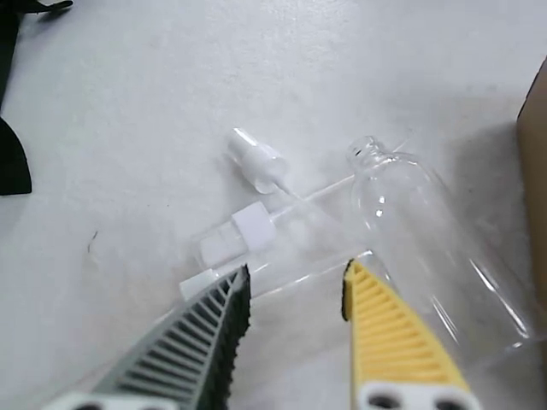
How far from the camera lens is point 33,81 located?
1.044 feet

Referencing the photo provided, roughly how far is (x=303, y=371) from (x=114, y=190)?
15.9cm

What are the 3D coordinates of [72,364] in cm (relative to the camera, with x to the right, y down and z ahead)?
(-9.9, 7.7, 19.0)

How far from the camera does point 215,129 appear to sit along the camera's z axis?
25.9 centimetres

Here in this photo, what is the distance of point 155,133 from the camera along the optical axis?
0.265 metres

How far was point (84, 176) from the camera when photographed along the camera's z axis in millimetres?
254

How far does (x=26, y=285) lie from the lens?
0.713 ft

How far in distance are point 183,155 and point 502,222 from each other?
0.614 ft

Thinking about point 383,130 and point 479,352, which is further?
point 383,130

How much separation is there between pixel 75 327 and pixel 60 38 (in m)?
0.274

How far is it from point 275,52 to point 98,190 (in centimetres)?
16.1

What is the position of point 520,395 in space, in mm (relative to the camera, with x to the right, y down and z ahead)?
(99, 76, 154)

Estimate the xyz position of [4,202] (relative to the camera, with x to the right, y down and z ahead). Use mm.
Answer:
(-176, -2, 253)

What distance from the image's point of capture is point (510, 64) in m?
0.249

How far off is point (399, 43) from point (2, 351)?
310 millimetres

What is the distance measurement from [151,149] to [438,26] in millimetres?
222

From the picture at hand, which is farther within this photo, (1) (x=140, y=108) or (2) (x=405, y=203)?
(1) (x=140, y=108)

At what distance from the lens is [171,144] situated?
25.8 centimetres

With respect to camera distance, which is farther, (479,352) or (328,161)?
(328,161)

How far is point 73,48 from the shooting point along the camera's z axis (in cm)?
33.6

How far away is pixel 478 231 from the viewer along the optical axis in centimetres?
19.3
